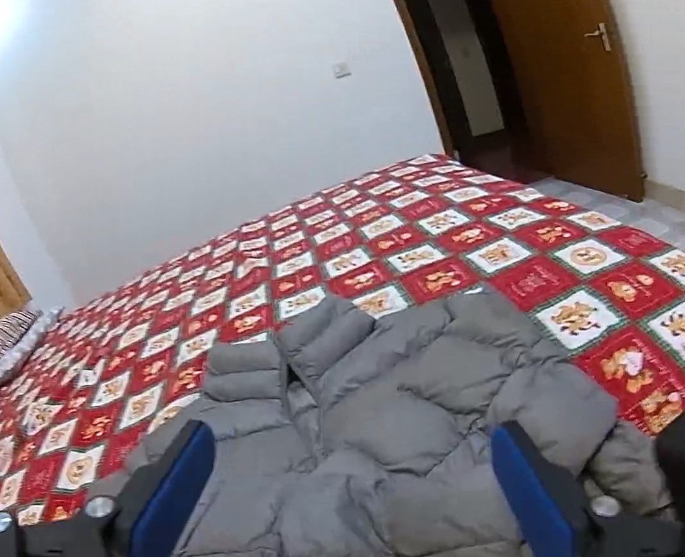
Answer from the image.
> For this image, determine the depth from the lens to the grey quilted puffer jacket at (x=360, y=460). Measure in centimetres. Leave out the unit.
28.0
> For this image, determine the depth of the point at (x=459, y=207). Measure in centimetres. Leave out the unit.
73.0
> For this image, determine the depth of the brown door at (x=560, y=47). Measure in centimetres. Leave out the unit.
176.5
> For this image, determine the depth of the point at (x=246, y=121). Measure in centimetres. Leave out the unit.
195.9
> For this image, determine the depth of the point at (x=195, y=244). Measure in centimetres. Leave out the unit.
213.3
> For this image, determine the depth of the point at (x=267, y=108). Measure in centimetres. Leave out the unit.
195.5
